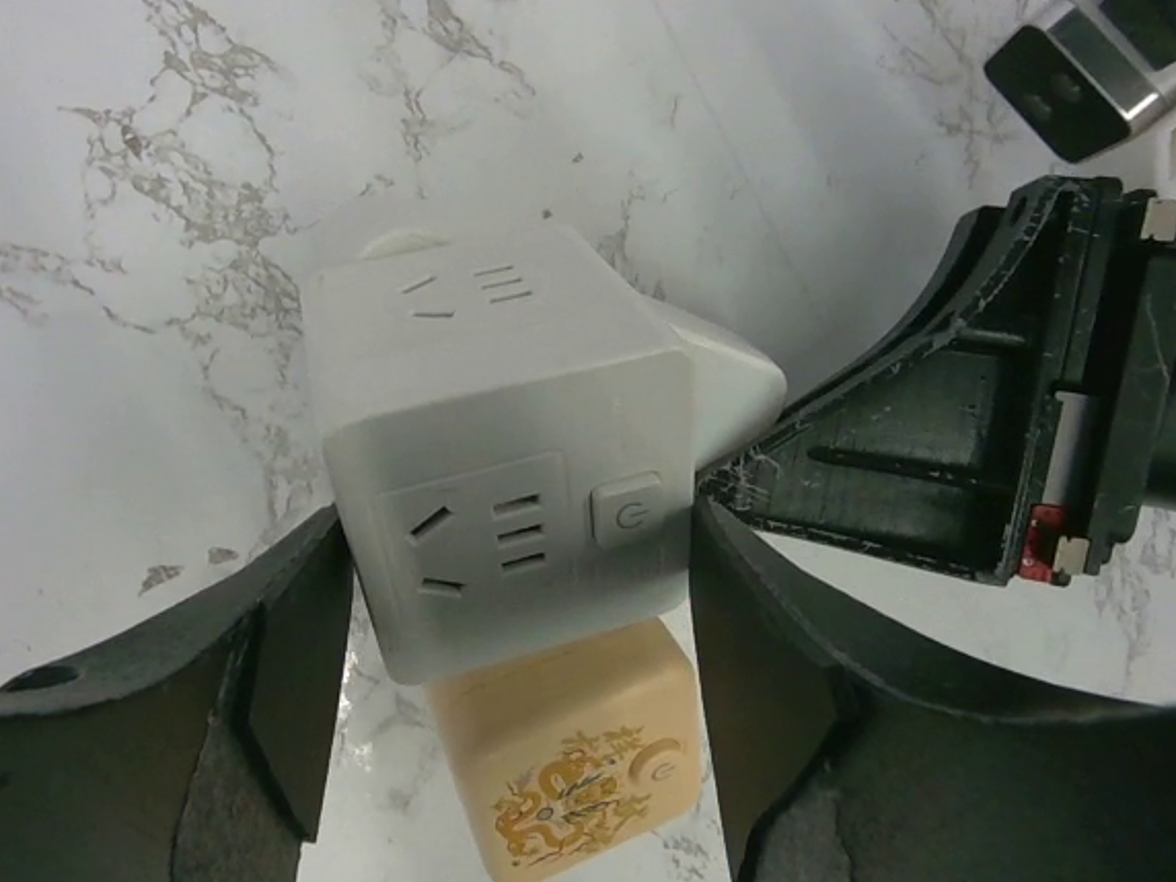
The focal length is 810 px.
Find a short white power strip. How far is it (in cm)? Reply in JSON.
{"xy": [523, 412], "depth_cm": 12.3}
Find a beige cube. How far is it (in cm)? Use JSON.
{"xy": [572, 745], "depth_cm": 16.7}
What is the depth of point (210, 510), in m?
0.257
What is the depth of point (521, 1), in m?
0.277
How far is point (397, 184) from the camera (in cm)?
26.9
